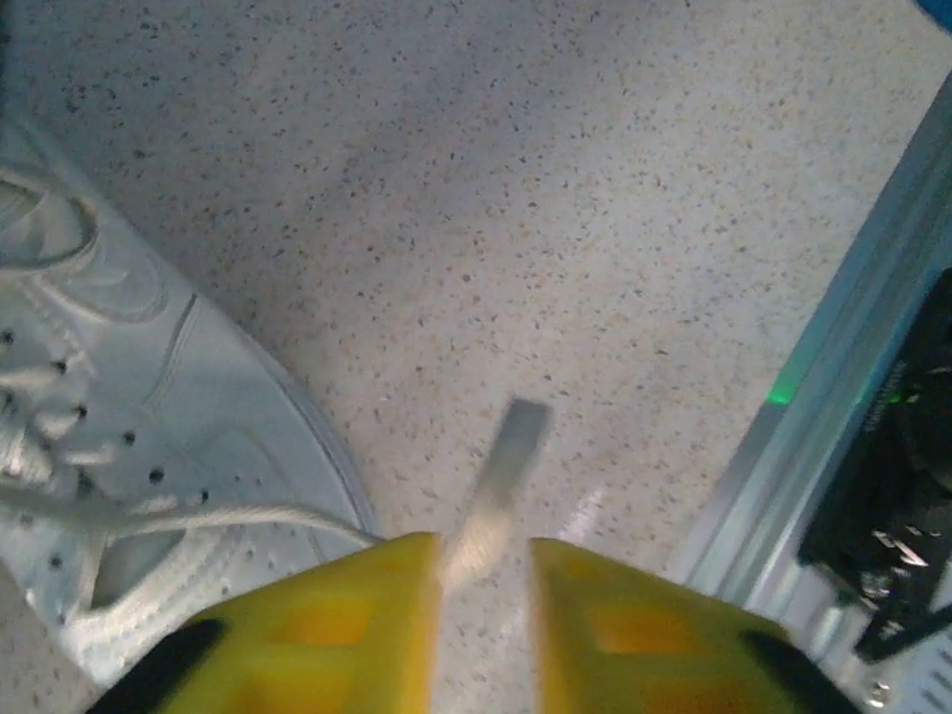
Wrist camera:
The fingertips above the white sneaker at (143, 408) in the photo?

No.

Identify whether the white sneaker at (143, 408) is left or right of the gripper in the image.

I'd say left.

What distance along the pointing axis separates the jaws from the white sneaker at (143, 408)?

Something like 71 mm.

